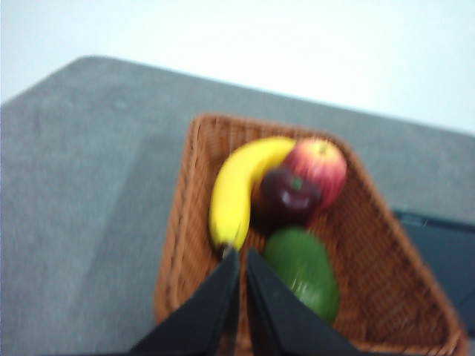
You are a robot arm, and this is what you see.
On a centred gripper, which side is a bumper pad against the brown wicker basket at (386,245) least needed, left or right?
=> left
In the camera view, is neither 'the gripper is right of the red-orange apple at (319,165)' nor 'the red-orange apple at (319,165) is left of the gripper' false?
=> no
If a box is put right beside the yellow banana at (237,189) on its right-hand side in the picture, is it horizontally closer to the red-orange apple at (319,165) than the yellow banana at (237,189) is?
=> yes
